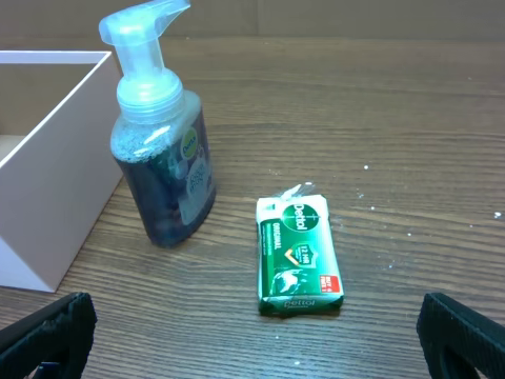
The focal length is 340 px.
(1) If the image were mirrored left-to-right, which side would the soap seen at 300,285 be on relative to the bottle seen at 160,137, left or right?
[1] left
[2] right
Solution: 1
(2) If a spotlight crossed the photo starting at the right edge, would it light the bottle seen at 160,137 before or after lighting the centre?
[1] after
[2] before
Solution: 1
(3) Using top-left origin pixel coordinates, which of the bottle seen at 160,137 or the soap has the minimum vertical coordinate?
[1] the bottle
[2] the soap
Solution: 1
